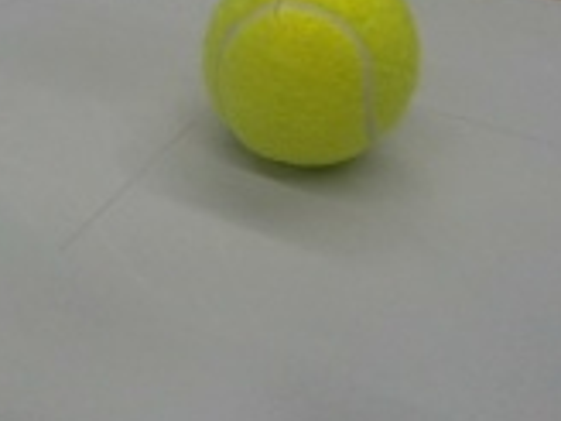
Input: camera to the spot at pixel (155, 220) longer than camera to the spot at pixel (405, 388)? (Y/N)
Output: Y
Input: camera to the spot at pixel (490, 131) longer than camera to the spot at pixel (312, 142)? (Y/N)
Output: Y
Input: camera to the spot at pixel (545, 183) longer than camera to the spot at pixel (388, 282)? (Y/N)
Output: Y
Input: If I drew a straight line from the spot at pixel (227, 189) to the spot at pixel (312, 142), how long would it be (centimetres)?
Output: 3.2cm
Input: 42cm — is the spot at pixel (227, 189) closer than that to the camera? (Y/N)
Output: Y
